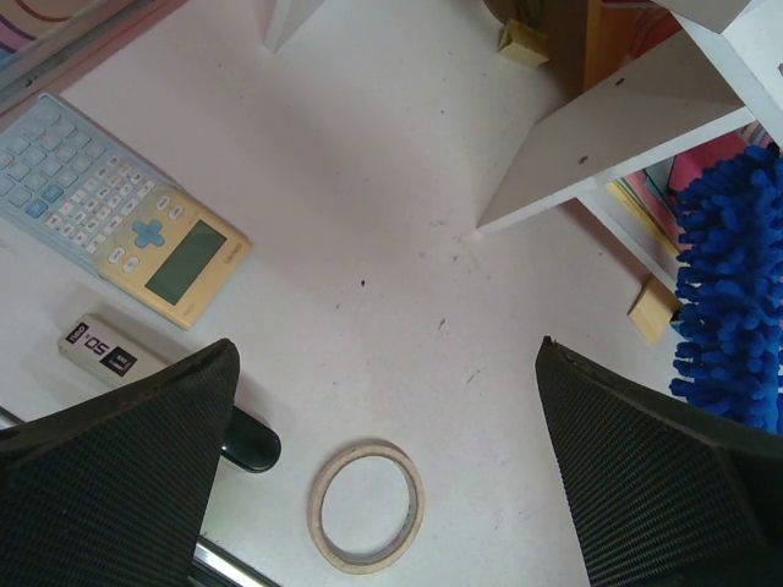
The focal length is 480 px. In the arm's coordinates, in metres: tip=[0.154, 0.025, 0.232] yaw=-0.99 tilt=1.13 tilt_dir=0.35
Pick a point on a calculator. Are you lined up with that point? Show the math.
Calculator: pixel (77, 188)
Spot straight below the gripper: (249, 372)
Gap right in the picture ~ -0.118 m
Gap up in the picture ~ 0.113 m
Picture right, in the arm's axes = (cos(yaw), sin(yaw)) = (cos(-0.99), sin(-0.99)) = (0.549, -0.836)
Picture up, in the arm's axes = (-sin(yaw), cos(yaw)) = (0.836, 0.549)
Move = gap right * picture right + gap up * picture up = -0.118 * (0.549, -0.836) + 0.113 * (0.836, 0.549) = (0.030, 0.161) m
New position = tip + move = (0.154, 0.025) + (0.030, 0.161) = (0.184, 0.186) m
Distance to move = sqrt(0.030**2 + 0.161**2) = 0.164 m
Lined up (within 0.02 m)? 0.164 >= 0.02, so no
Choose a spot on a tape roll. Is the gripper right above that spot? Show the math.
Tape roll: pixel (349, 563)
Spot straight below the gripper: (249, 372)
Gap right in the picture ~ 0.078 m
Gap up in the picture ~ -0.138 m
Picture right, in the arm's axes = (cos(yaw), sin(yaw)) = (cos(-0.99), sin(-0.99)) = (0.549, -0.836)
Picture up, in the arm's axes = (-sin(yaw), cos(yaw)) = (0.836, 0.549)
Move = gap right * picture right + gap up * picture up = 0.078 * (0.549, -0.836) + (-0.138) * (0.836, 0.549) = (-0.073, -0.141) m
New position = tip + move = (0.154, 0.025) + (-0.073, -0.141) = (0.081, -0.116) m
Distance to move = sqrt((-0.073)**2 + (-0.141)**2) = 0.159 m
Lined up (within 0.02 m)? 0.159 >= 0.02, so no
